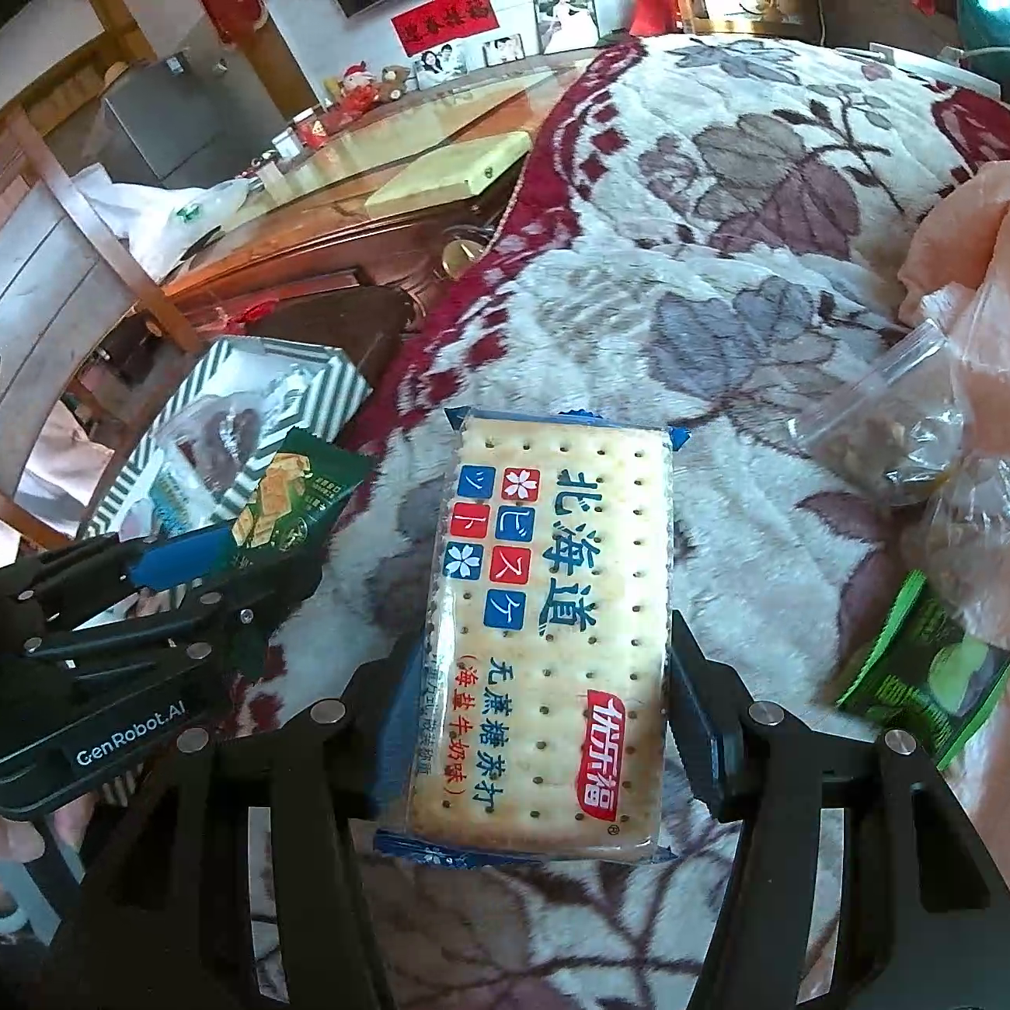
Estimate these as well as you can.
Operator: Based on the image, is the Hokkaido cracker pack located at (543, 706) less than 30 millimetres across?
a) No
b) Yes
Robot: a
Operator: Please say which way the small green packet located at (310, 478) must be moved horizontally for it to be centred in this photo.
a) left
b) right
Robot: b
Operator: Given the location of the Hokkaido cracker pack located at (543, 706), what camera-frame translation (left/right, up/down, forward/back) would bring the small green packet located at (310, 478) to it?
a) left by 89 millimetres, then down by 54 millimetres, then back by 70 millimetres
b) left by 89 millimetres, then up by 54 millimetres, then back by 70 millimetres
c) right by 89 millimetres, then up by 54 millimetres, then back by 70 millimetres
d) right by 89 millimetres, then down by 54 millimetres, then back by 70 millimetres
Robot: d
